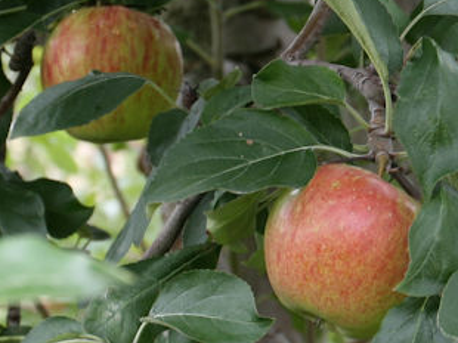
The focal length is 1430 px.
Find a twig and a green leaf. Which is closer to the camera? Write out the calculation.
Twig: pixel (149, 253), depth ≈ 73.0 cm
Green leaf: pixel (235, 157), depth ≈ 65.9 cm
Compare the depths: 65.9 < 73.0
Answer: green leaf
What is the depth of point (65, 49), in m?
0.851
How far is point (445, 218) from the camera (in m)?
0.616
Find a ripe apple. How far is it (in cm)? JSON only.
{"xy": [340, 247], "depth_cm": 65.9}
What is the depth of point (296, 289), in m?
0.671
